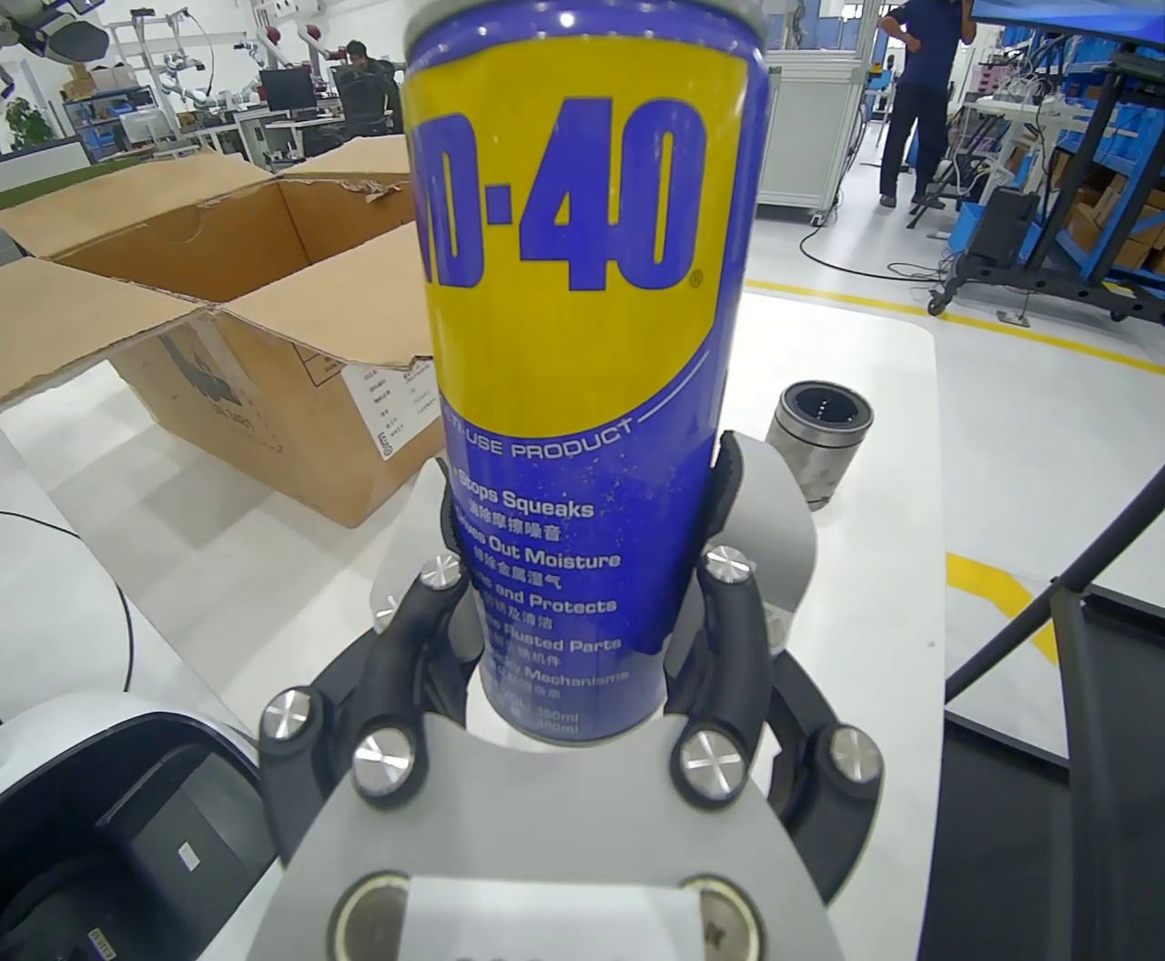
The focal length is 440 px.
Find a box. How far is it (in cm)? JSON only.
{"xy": [260, 311], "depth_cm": 18.1}
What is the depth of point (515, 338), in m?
0.07
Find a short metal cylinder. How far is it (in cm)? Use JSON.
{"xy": [819, 425], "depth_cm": 24.1}
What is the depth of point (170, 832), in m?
0.43
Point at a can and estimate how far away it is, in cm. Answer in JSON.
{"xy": [588, 145], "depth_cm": 5.4}
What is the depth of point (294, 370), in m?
0.23
